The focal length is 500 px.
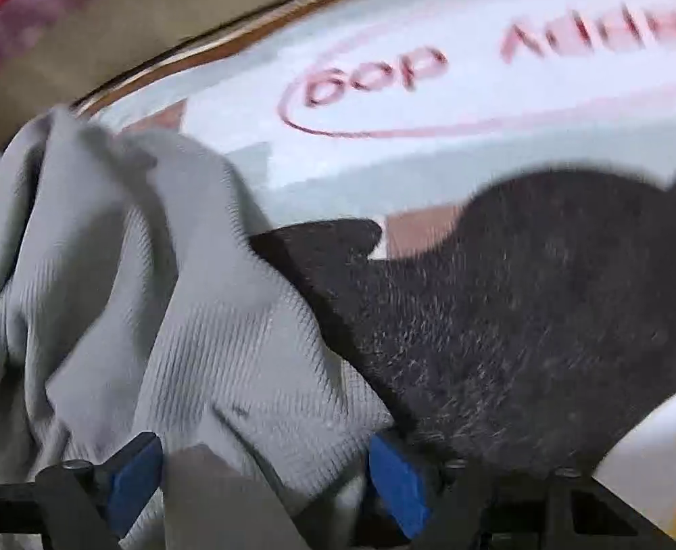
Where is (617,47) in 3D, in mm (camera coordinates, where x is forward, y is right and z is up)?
(199, 138, 112)

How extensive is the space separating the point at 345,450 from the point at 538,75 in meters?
0.187

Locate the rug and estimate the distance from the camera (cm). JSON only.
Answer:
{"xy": [544, 292], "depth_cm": 17.9}

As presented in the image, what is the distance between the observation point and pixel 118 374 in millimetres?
204

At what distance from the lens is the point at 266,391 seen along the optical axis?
16.9cm

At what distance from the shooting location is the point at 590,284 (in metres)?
0.172

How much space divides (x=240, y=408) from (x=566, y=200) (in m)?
0.150

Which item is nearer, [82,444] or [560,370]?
[560,370]

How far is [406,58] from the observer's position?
250 millimetres

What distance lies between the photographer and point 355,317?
8.21 inches

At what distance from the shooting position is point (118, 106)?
1.198ft

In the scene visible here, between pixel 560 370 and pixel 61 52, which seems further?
pixel 61 52

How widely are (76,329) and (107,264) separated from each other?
36mm

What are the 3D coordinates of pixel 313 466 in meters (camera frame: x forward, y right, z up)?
(0.155, -0.007, -0.062)

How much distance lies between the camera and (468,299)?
191 mm

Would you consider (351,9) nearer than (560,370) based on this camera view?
No

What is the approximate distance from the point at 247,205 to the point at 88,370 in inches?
4.53

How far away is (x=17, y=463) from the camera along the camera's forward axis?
0.632 ft
